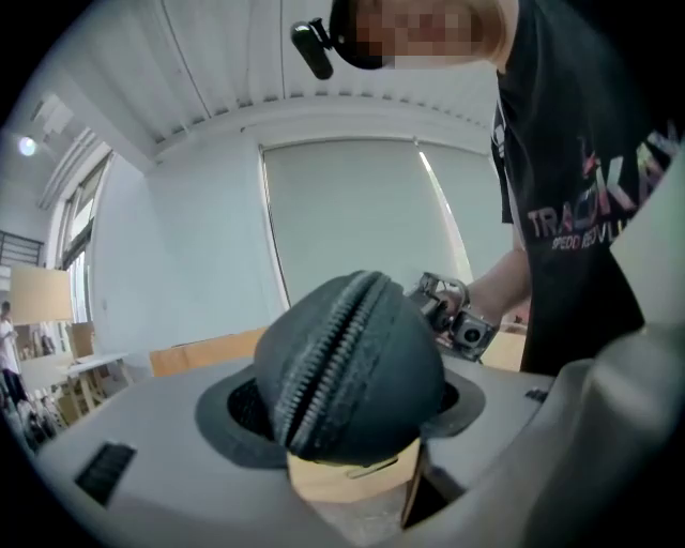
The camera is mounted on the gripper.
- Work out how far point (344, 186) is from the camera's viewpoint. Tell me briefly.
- The depth is 1.30 m.
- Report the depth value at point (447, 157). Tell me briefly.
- That's 1.62 m.
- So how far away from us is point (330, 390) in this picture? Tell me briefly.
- 0.06 m, roughly.
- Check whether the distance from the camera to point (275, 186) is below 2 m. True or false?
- true
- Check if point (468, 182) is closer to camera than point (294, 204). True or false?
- false
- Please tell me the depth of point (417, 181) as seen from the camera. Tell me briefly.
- The depth is 1.45 m.
